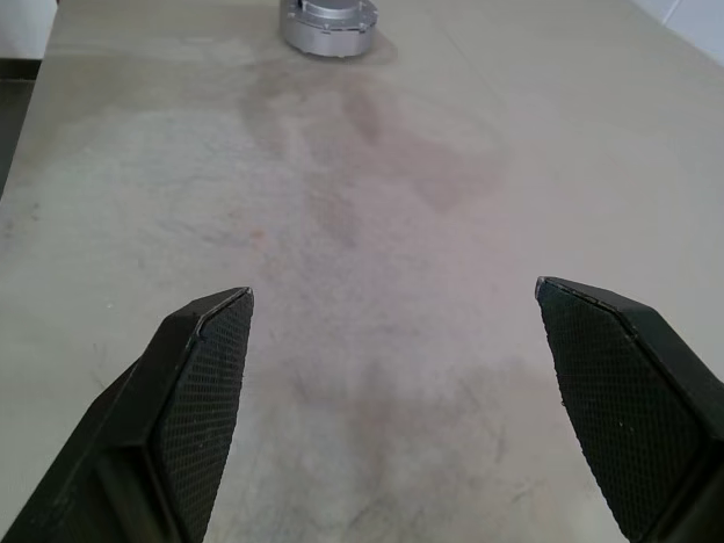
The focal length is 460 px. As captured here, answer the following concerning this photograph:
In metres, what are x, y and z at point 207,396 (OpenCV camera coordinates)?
(-0.025, 0.020, 0.074)

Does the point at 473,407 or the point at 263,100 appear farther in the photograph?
the point at 263,100

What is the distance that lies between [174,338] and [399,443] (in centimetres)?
16.5

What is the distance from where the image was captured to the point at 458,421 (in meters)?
0.225

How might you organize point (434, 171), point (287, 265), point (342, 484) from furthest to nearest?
point (434, 171)
point (287, 265)
point (342, 484)

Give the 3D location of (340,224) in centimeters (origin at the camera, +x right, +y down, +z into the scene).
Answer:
(-1.4, -3.0, 29.9)

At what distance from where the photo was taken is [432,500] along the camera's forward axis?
201 mm

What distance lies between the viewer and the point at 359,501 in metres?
0.196

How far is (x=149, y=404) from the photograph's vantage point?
0.202ft

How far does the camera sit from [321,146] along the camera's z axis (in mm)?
350

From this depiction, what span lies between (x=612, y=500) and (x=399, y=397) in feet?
0.512

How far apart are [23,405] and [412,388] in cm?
17.7

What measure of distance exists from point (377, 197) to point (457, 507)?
199 mm

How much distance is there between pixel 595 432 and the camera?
0.266 ft

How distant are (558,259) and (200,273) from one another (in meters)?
0.230

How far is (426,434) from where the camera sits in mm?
219

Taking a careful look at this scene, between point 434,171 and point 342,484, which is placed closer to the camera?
point 342,484

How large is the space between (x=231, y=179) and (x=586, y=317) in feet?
0.880

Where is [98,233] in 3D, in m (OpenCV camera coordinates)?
(-0.153, -0.022, 0.262)

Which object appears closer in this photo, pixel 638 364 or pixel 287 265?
pixel 638 364

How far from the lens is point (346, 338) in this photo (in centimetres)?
24.4

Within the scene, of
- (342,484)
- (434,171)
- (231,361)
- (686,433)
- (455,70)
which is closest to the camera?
(686,433)

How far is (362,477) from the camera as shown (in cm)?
20.2
